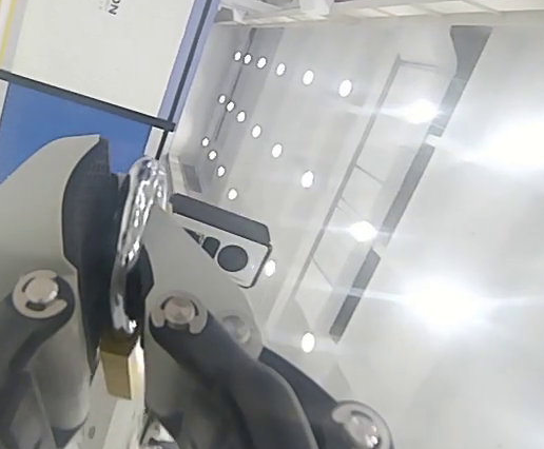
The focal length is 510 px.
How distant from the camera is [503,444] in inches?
185.31

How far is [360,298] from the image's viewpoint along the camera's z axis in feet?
19.054

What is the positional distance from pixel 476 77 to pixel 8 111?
413.6 centimetres

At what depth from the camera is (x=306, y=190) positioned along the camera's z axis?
638.4cm

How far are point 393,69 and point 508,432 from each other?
345.7cm

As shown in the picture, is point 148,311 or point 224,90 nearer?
point 148,311

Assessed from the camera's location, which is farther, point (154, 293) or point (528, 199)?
point (528, 199)

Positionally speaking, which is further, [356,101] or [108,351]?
[356,101]

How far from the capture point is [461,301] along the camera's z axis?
502.8 cm

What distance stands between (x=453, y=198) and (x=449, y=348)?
4.391ft

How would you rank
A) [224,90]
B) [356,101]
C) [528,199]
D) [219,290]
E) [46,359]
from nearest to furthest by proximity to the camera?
[46,359]
[219,290]
[528,199]
[356,101]
[224,90]

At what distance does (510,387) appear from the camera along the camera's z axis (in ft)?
15.434

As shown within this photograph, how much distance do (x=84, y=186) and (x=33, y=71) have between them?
3.014 meters

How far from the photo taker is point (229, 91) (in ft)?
23.595

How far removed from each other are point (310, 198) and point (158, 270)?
20.499 feet

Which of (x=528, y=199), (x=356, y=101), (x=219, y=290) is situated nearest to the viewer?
(x=219, y=290)

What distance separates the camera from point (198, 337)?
89 mm

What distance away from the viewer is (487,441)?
480.5 centimetres

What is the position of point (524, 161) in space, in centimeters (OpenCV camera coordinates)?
(202.1, -52.4, 470.6)

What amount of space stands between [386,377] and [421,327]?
0.653 metres

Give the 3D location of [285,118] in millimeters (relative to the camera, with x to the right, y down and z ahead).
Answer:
(169, -1362, 6692)

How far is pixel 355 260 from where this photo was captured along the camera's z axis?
19.160ft

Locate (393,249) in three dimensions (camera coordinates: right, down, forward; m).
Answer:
(1.178, 0.238, 5.549)
